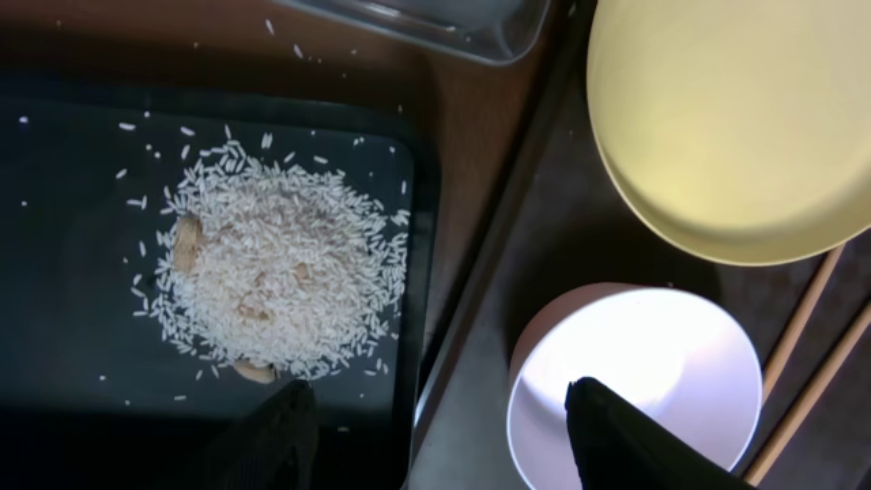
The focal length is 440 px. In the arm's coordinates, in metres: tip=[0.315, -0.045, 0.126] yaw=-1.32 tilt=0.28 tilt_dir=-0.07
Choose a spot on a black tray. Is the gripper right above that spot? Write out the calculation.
Black tray: at (74, 339)
Going straight down, the gripper lands at: (414, 262)
Gap right in the image ≈ -0.172 m
Gap up in the image ≈ -0.040 m
Image right, in the arm's axes = (cos(yaw), sin(yaw)) = (cos(-1.32), sin(-1.32)) = (0.248, -0.969)
Image up, in the arm's axes = (-sin(yaw), cos(yaw)) = (0.969, 0.248)
Move = gap right × image right + gap up × image up = -0.172 × (0.248, -0.969) + (-0.040) × (0.969, 0.248) = (-0.081, 0.157) m
Target = tip + move = (0.315, -0.045) + (-0.081, 0.157) = (0.234, 0.112) m
Length of the move = √((-0.081)² + 0.157²) = 0.177 m
Lined up (within 0.02 m)? 0.177 ≥ 0.02, so no
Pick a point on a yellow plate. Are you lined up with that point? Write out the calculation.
Yellow plate: at (730, 80)
Going straight down, the gripper lands at: (414, 262)
Gap right in the image ≈ 0.156 m
Gap up in the image ≈ 0.091 m
Image right, in the arm's axes = (cos(yaw), sin(yaw)) = (cos(-1.32), sin(-1.32)) = (0.248, -0.969)
Image up, in the arm's axes = (-sin(yaw), cos(yaw)) = (0.969, 0.248)
Move = gap right × image right + gap up × image up = 0.156 × (0.248, -0.969) + 0.091 × (0.969, 0.248) = (0.127, -0.129) m
Target = tip + move = (0.315, -0.045) + (0.127, -0.129) = (0.442, -0.174) m
Length of the move = √(0.127² + (-0.129)²) = 0.181 m
Lined up (within 0.02 m)? 0.181 ≥ 0.02, so no
